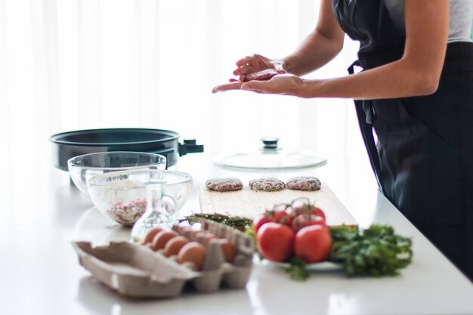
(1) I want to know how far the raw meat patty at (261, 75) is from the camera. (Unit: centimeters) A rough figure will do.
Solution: 246 cm.
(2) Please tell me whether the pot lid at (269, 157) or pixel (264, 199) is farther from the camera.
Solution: The pot lid at (269, 157).
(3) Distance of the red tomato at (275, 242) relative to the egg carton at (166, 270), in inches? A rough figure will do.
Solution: 8 in.
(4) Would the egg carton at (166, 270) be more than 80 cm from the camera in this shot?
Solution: Yes.
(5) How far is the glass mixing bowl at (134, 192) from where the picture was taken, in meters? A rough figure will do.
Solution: 2.08 m.
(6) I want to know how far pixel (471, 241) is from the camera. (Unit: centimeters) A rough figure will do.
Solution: 233 cm.
